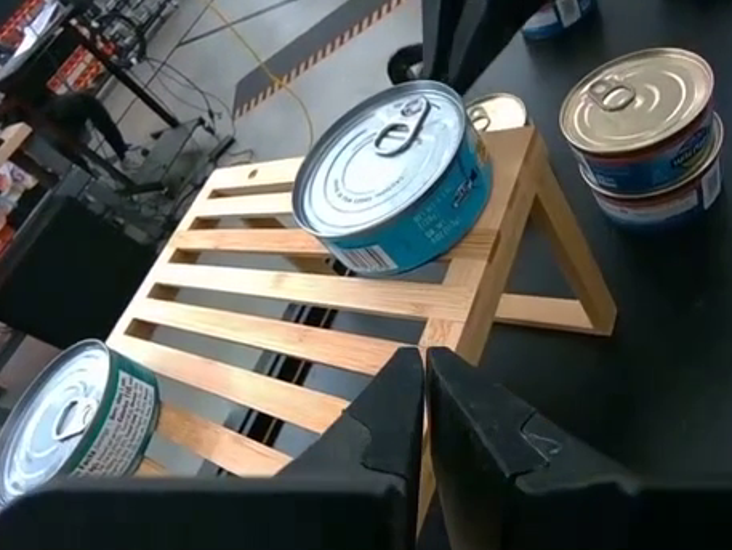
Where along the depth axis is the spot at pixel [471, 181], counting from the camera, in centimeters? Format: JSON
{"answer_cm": 20.6}
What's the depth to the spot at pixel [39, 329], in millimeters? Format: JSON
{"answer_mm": 2303}
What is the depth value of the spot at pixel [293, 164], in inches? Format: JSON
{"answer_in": 13.0}
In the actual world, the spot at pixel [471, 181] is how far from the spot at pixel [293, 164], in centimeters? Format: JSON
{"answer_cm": 15.5}
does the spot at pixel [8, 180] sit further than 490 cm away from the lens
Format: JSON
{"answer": false}
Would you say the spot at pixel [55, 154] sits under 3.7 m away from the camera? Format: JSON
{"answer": true}
